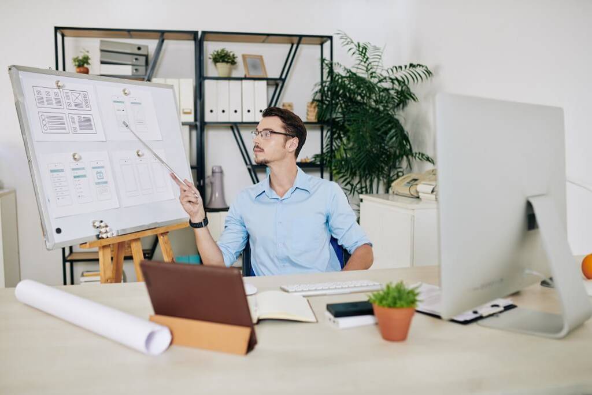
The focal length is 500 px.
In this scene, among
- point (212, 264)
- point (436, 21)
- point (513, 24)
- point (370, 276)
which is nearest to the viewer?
point (370, 276)

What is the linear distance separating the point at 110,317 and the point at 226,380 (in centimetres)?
32

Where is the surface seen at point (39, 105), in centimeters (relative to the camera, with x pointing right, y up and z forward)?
(-86, 31, 167)

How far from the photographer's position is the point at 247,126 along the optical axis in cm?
417

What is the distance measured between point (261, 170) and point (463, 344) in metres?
3.37

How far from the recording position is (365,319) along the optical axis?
3.65 ft

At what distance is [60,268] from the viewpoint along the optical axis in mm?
4035

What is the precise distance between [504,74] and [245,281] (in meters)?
2.17

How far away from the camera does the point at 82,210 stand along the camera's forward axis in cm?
171

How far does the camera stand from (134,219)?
75.2 inches

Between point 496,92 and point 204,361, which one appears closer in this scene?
point 204,361

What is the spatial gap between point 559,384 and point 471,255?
10.1 inches

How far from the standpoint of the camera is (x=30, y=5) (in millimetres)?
3838

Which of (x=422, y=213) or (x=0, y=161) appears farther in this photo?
(x=0, y=161)

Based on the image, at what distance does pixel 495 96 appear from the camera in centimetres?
294

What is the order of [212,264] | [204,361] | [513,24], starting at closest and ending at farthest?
1. [204,361]
2. [212,264]
3. [513,24]

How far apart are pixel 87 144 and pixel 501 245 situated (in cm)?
144

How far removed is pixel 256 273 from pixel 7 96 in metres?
2.97

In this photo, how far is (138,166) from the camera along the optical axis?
1.97 meters

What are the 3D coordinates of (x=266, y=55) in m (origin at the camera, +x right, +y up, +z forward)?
(-0.25, 1.21, 4.25)

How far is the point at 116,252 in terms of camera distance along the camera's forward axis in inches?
79.1

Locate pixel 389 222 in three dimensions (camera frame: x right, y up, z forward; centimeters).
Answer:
(60, -16, 318)

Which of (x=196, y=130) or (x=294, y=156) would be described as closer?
(x=294, y=156)
